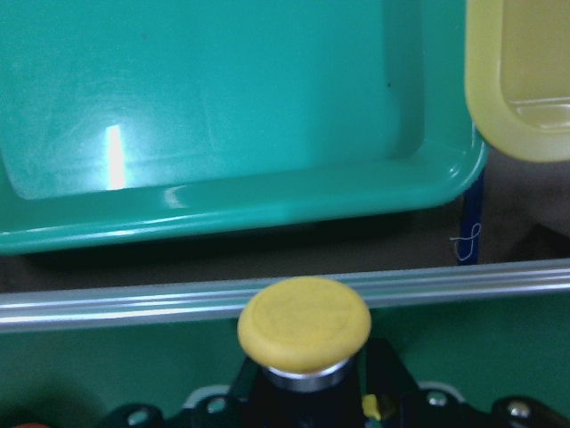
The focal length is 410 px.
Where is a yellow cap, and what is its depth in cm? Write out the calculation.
Location: (307, 323)
Opposite edges: (238, 325), (370, 325)
Size in pixels = 370 − 238 = 132 px
Actual size ≈ 4.4 cm
Depth = focal length × actual size / size in pixels = 410 × 4.4 / 132 = 13.7 cm
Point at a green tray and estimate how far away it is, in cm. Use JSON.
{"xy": [176, 118], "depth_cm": 20.4}
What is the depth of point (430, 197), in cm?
18.9
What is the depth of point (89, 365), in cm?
16.5
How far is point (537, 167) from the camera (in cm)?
21.0
